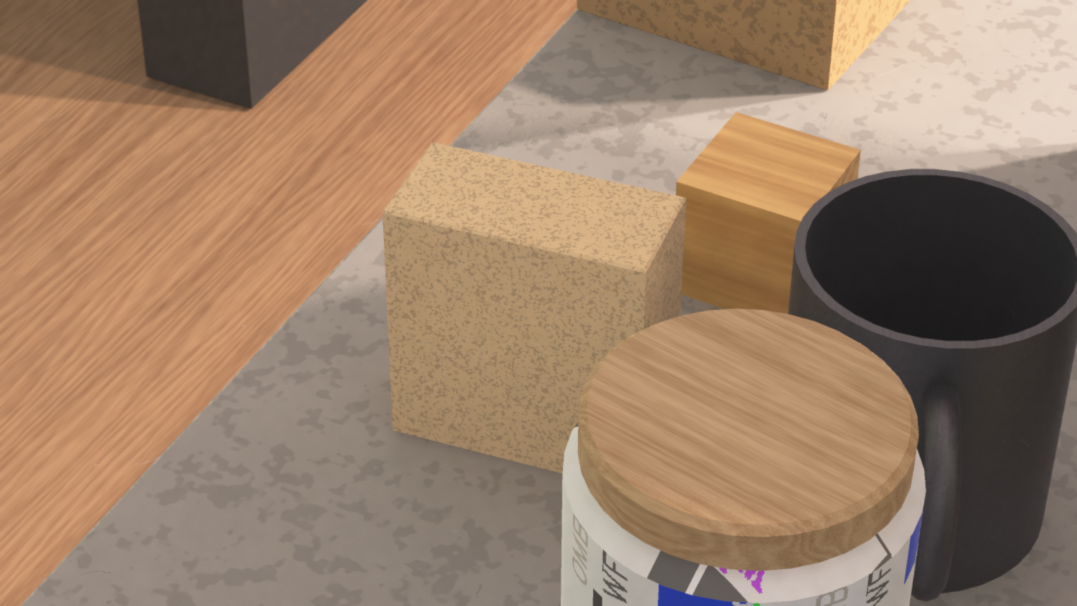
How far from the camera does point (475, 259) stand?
0.69 meters

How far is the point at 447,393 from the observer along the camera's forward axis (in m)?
0.72

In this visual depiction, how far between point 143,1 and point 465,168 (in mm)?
1316

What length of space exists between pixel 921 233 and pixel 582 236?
0.341ft

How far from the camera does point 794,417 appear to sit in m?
0.57

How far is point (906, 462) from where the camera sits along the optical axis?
564mm

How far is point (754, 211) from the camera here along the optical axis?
759mm

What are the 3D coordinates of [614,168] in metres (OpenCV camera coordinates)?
(0.027, -0.048, 0.850)

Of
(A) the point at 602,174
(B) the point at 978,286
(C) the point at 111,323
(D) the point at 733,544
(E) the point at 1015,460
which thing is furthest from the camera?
(C) the point at 111,323

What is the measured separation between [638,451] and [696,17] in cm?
36.8

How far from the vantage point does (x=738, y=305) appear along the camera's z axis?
0.79 meters

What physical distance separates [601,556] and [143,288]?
1.27m

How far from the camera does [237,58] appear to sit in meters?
1.95

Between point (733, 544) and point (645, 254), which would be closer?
point (733, 544)

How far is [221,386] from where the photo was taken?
5.620 feet

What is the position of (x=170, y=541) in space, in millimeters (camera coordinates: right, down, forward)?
(-109, 71, 704)

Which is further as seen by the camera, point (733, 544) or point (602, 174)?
point (602, 174)
